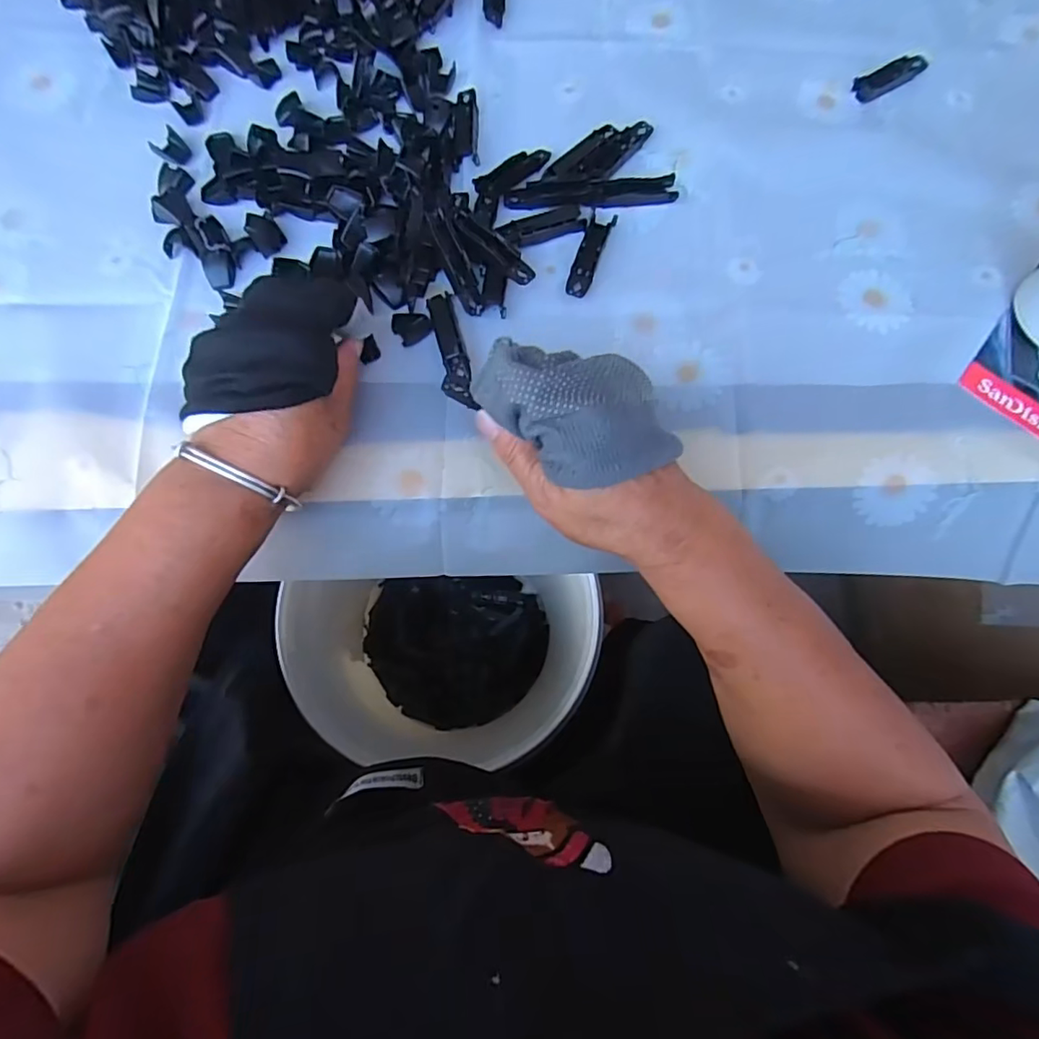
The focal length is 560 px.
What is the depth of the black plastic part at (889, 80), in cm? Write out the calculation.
Edges: (853, 95), (925, 58)
Real span ≈ 5.9 cm
Apparent span = √((925 − 853)² + (95 − 58)²) = 81 px
Distance = focal length × real span ÷ apparent span = 560 × 5.9 ÷ 81 = 40.8 cm
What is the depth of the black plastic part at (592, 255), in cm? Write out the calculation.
Edges: (614, 215), (581, 298)
Real span ≈ 5.9 cm
Apparent span = √((614 − 581)² + (298 − 215)²) = 89 px
Distance = focal length × real span ÷ apparent span = 560 × 5.9 ÷ 89 = 37.1 cm
